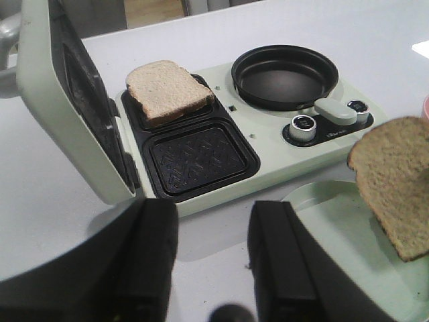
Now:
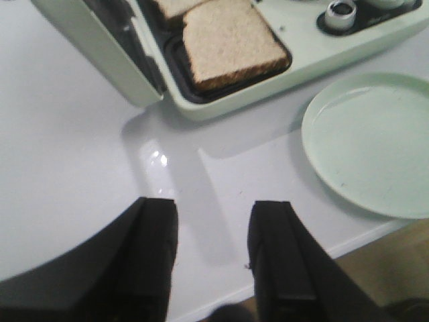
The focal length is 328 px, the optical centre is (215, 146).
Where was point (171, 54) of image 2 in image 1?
[149, 152]
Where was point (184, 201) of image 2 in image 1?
hidden
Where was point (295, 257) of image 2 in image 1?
on the gripper
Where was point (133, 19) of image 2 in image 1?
[116, 118]
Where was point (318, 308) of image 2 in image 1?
on the gripper
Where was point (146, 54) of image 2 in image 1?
[124, 151]
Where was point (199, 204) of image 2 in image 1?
hidden
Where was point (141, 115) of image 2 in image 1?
[111, 210]
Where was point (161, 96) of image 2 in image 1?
[134, 193]
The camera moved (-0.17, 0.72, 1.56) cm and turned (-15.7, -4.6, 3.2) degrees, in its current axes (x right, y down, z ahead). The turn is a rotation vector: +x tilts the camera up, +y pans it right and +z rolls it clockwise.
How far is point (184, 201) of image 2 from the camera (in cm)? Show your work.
Match in image 1: hidden, so can't triangulate
Depth by eye ≈ 37.2 cm
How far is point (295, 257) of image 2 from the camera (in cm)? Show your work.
Match in image 1: it moves with the camera, so can't triangulate
Depth by eye ≈ 8.4 cm
